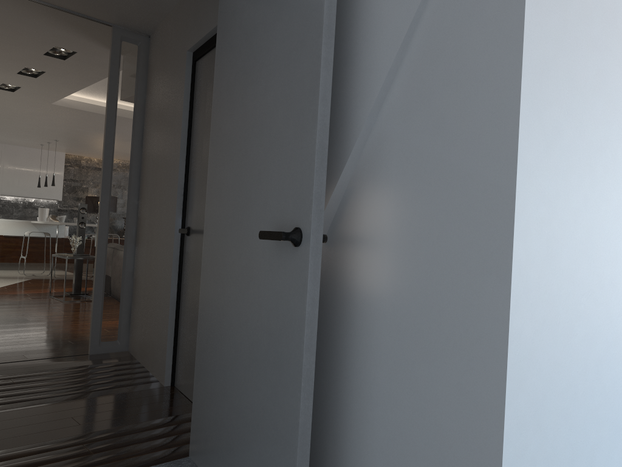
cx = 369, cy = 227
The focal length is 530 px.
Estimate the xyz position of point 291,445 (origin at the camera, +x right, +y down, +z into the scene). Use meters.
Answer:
(-0.23, 0.63, 1.56)

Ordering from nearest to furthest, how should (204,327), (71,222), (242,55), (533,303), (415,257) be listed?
(533,303) → (415,257) → (242,55) → (204,327) → (71,222)

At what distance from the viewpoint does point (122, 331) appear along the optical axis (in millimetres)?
4169

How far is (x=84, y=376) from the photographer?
11.2 feet

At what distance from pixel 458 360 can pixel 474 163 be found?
47 cm

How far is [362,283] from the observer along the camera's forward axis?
1631 mm

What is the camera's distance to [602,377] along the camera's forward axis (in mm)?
1388

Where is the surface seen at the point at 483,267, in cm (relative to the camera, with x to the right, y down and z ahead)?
(26, 9, 124)

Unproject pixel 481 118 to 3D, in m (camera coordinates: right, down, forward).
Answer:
(0.27, -0.26, 1.27)

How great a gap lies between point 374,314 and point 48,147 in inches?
451

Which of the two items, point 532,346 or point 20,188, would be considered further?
point 20,188

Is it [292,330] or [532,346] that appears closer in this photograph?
[532,346]

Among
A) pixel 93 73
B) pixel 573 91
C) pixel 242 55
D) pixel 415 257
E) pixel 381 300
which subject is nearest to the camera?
pixel 573 91

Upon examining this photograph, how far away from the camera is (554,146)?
4.11ft

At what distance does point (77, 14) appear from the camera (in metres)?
3.89

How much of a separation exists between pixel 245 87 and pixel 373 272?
0.93m

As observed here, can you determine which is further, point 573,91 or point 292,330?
point 292,330

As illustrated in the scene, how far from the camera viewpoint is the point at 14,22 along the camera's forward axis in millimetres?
4148

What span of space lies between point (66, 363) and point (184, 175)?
1.62m

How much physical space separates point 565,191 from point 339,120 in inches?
29.7

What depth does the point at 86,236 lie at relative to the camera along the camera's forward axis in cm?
1153

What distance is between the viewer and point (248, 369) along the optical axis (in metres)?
1.84

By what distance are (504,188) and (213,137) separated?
1.49 m
